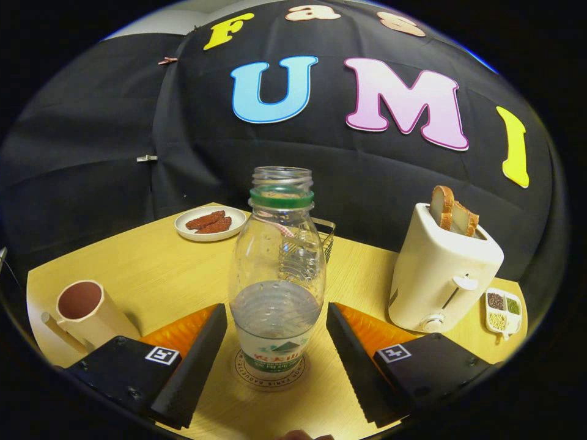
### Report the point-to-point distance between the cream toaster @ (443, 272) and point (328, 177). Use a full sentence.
The real-world distance between the cream toaster @ (443, 272) and point (328, 177) is approximately 39.7 cm.

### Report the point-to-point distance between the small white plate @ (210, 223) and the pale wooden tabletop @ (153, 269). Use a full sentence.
The real-world distance between the small white plate @ (210, 223) and the pale wooden tabletop @ (153, 269) is approximately 22.1 cm.

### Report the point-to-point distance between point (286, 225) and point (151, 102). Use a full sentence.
The real-world distance between point (286, 225) and point (151, 102) is approximately 109.7 cm.

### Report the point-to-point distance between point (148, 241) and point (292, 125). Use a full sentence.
The real-world distance between point (148, 241) and point (292, 125) is approximately 51.7 cm.

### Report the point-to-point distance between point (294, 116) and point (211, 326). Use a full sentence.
The real-world distance between point (294, 116) and point (211, 326) is approximately 55.7 cm.

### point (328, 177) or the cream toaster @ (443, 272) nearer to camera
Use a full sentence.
Of the cream toaster @ (443, 272) and point (328, 177), the one nearer the lens is the cream toaster @ (443, 272).

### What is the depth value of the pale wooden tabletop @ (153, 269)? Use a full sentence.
The estimated depth of the pale wooden tabletop @ (153, 269) from the camera is 30.9 cm.

